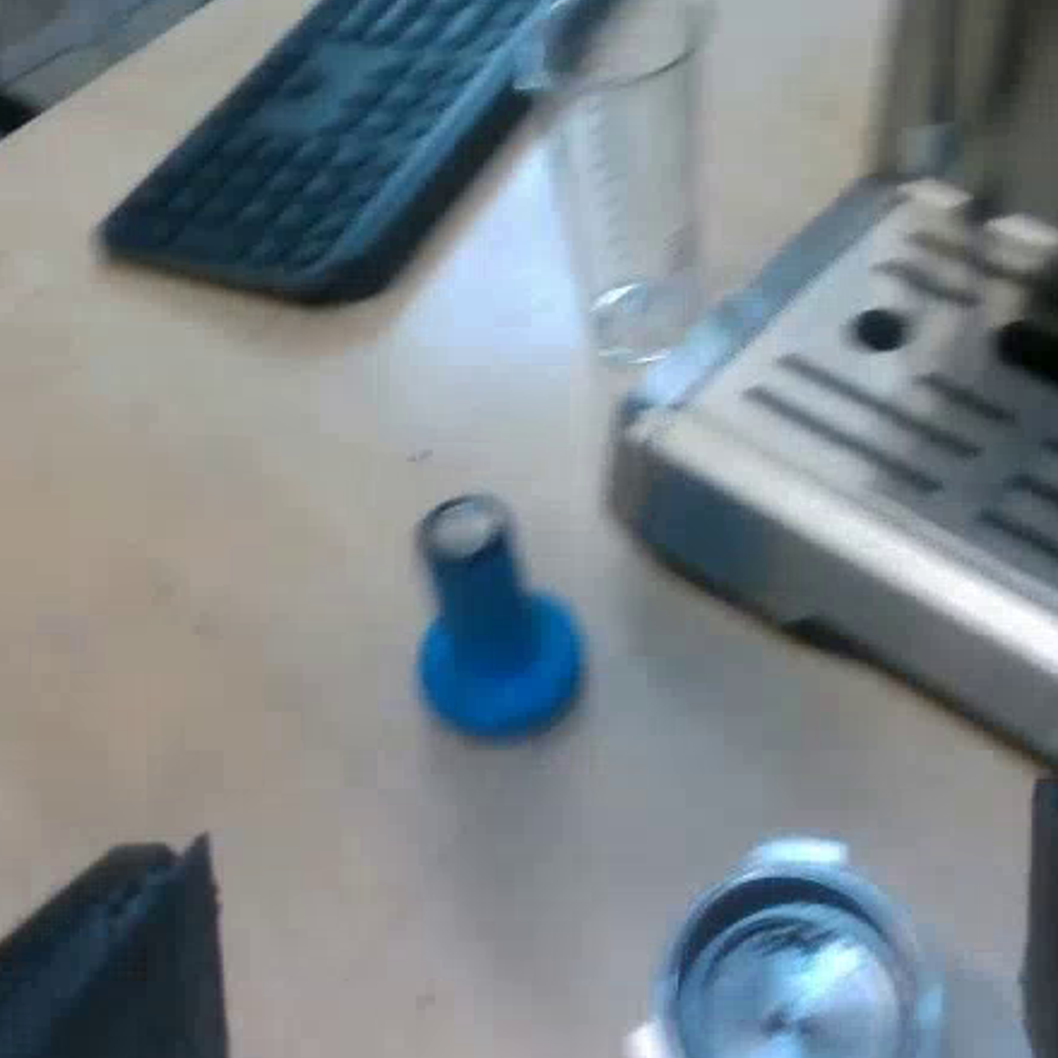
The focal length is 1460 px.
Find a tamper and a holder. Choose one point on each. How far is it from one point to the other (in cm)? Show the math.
Tamper: pixel (494, 619), depth ≈ 40.5 cm
Holder: pixel (792, 1003), depth ≈ 32.9 cm
Gap across the image ≈ 11.0 cm
Depth gap = 40.5 - 32.9 = 7.6 cm
Total distance = √(gap across the image² + depth gap²) = √(11.0² + 7.6²) = 13.4 cm
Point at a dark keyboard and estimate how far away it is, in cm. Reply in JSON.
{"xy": [333, 126], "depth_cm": 60.5}
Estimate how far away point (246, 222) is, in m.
0.574
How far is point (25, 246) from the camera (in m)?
0.611
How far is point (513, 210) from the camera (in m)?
0.580
